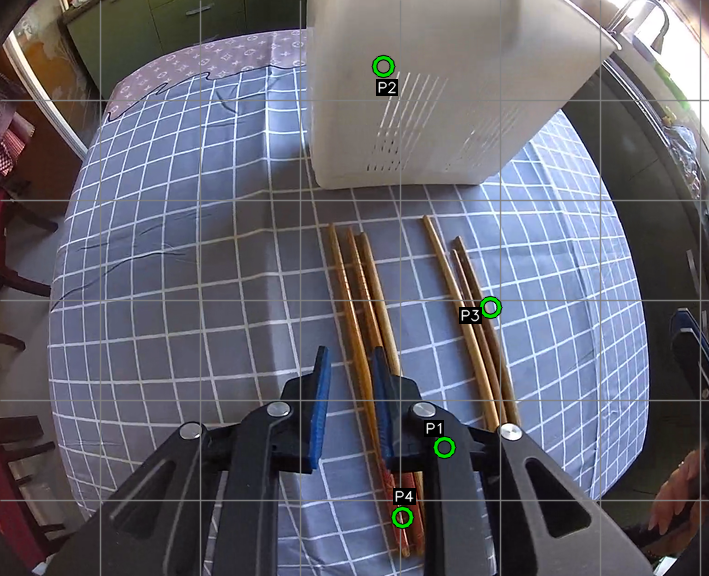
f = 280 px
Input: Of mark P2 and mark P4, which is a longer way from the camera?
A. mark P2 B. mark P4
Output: B. mark P4
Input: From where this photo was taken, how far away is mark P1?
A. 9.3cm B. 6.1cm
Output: B. 6.1cm
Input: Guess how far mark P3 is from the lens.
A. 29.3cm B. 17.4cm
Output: B. 17.4cm
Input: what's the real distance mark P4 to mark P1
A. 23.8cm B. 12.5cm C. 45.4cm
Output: B. 12.5cm
